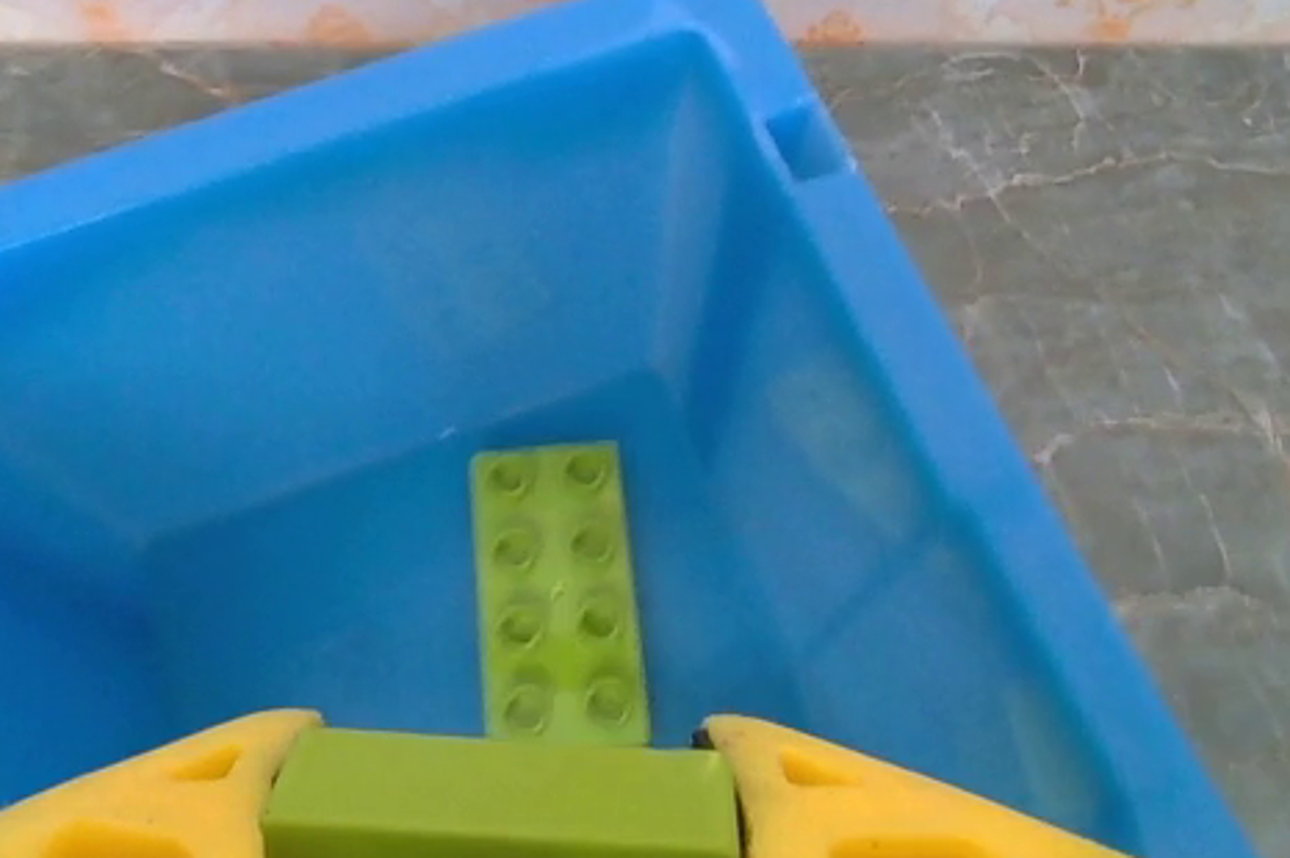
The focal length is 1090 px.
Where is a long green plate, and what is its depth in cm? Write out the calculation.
Pixel: (555, 590)
Edge pixels: (477, 602), (634, 591)
Apparent size = √((634 − 477)² + (602 − 591)²) = 157 px
Actual size ≈ 3.2 cm
Depth = focal length × actual size ÷ apparent size = 1090 × 3.2 ÷ 157 = 22.2 cm
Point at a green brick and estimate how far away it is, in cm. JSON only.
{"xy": [505, 817], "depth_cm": 7.0}
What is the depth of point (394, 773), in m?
0.074
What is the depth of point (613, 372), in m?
0.245
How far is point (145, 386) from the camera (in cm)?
18.7
